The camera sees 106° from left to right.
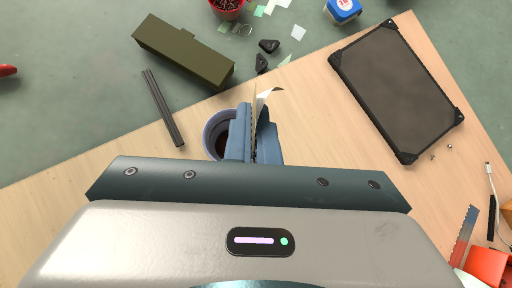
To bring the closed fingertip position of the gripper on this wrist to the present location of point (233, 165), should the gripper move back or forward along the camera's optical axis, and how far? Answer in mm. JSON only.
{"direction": "back", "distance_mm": 85}

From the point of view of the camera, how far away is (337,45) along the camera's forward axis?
1.529 feet

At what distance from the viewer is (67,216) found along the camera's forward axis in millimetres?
349

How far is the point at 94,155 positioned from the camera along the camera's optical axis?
0.368m

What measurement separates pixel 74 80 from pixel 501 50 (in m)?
1.071

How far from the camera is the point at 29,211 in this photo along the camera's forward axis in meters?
0.343

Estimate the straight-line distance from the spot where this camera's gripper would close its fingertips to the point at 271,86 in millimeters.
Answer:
291

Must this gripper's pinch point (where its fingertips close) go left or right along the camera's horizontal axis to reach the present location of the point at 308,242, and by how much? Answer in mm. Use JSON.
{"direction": "right", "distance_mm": 18}

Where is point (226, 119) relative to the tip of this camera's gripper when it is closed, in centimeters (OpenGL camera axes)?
(-5.0, 1.9, -18.6)

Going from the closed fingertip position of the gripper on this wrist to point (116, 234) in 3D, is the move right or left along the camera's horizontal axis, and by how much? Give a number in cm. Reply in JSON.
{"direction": "left", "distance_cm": 3.4}

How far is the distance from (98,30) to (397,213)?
579mm

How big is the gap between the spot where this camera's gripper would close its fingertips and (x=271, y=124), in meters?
0.037

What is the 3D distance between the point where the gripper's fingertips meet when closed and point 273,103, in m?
0.275

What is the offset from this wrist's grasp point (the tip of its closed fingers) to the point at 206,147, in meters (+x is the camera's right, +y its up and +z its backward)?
(-0.074, -0.031, -0.138)

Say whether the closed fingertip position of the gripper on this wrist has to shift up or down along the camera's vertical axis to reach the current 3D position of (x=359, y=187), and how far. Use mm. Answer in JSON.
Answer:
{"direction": "down", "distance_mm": 42}

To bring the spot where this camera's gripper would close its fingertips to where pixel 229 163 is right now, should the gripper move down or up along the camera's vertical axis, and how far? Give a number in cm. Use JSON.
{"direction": "down", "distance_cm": 3.3}

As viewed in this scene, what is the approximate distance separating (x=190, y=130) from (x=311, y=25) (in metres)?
0.387

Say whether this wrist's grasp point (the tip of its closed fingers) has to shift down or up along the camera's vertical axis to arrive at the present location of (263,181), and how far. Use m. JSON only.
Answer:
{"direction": "down", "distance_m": 0.040}

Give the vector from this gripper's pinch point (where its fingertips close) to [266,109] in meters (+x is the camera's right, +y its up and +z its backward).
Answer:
(0.011, 0.001, 0.014)

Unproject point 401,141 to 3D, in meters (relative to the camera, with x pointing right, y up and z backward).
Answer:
(0.333, 0.006, -0.441)
